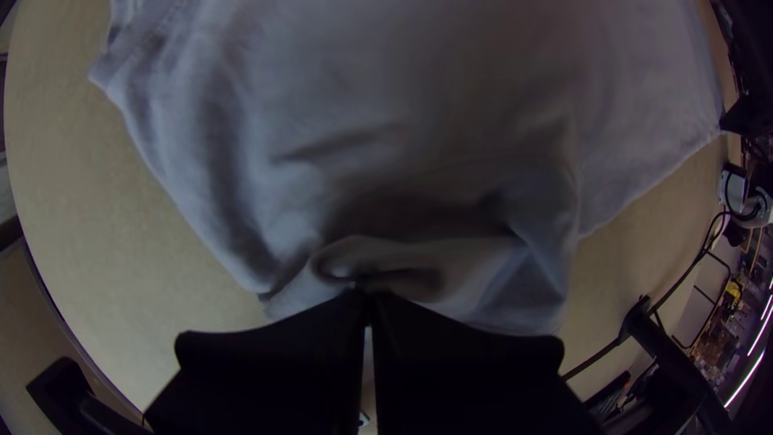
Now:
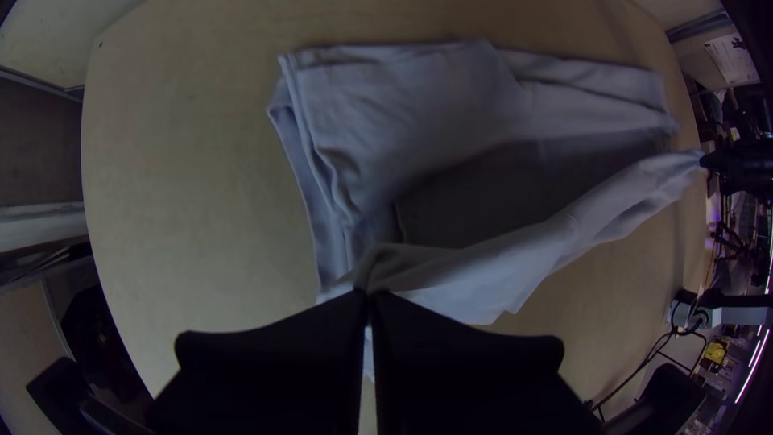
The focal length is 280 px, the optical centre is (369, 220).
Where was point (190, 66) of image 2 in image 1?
out of view
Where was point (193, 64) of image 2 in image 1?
out of view
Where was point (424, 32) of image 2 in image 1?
out of view
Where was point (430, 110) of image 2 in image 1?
out of view
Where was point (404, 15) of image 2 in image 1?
out of view
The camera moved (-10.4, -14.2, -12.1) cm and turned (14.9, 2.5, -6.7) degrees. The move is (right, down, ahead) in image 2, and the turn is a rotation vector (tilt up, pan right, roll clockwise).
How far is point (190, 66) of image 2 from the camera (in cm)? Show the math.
Match in image 1: out of view, so can't triangulate
Depth ≈ 20.5 cm
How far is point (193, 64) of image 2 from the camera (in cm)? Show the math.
Match in image 1: out of view, so can't triangulate
Depth ≈ 20.5 cm
